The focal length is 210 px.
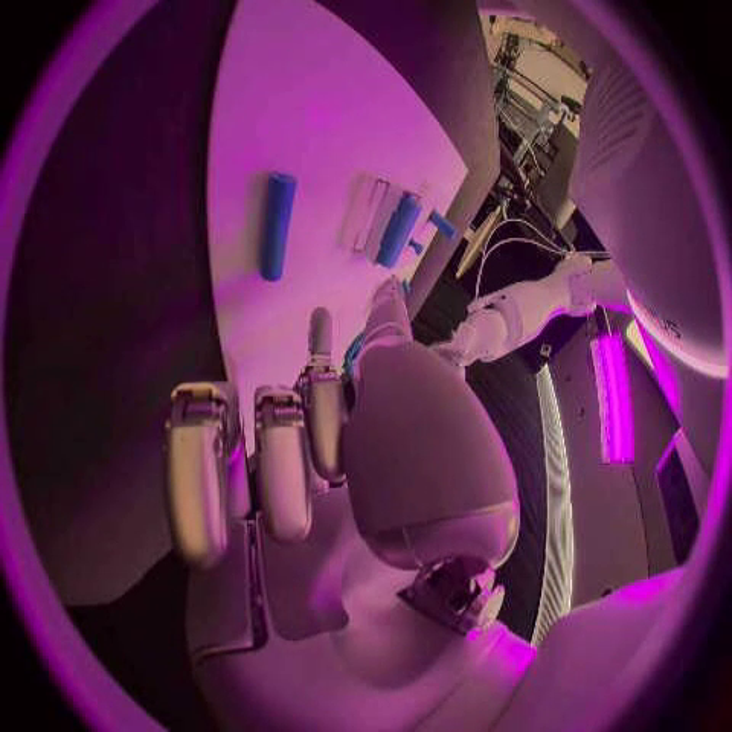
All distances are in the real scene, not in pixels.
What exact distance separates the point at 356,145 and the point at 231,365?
160 millimetres

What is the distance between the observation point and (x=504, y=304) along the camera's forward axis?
365mm

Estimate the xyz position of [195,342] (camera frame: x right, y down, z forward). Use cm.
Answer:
(-10.8, -1.2, 10.9)

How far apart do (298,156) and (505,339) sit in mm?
431

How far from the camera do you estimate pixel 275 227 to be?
92 mm

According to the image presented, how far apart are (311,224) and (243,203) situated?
0.054 m

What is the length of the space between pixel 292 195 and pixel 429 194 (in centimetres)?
21.9

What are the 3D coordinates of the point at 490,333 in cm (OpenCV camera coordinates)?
(25.3, -5.1, 35.4)

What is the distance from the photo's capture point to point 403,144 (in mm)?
136

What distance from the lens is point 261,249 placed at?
10.9 centimetres

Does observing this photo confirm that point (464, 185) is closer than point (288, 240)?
No

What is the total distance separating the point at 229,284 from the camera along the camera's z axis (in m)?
0.105

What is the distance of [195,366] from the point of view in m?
0.119

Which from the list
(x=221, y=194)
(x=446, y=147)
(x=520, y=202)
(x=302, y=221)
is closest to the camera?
(x=221, y=194)

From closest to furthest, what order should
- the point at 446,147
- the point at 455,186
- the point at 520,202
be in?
the point at 446,147 → the point at 455,186 → the point at 520,202

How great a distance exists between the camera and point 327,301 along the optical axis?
0.210 meters

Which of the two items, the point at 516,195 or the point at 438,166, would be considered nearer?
the point at 438,166

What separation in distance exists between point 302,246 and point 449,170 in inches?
9.47

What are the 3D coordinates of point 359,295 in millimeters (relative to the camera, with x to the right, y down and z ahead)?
(-2, -74, 263)

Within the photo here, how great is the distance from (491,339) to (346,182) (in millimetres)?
357

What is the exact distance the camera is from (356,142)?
106 millimetres

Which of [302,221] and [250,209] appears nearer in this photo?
[250,209]

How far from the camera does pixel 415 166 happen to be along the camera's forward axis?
16.9 cm
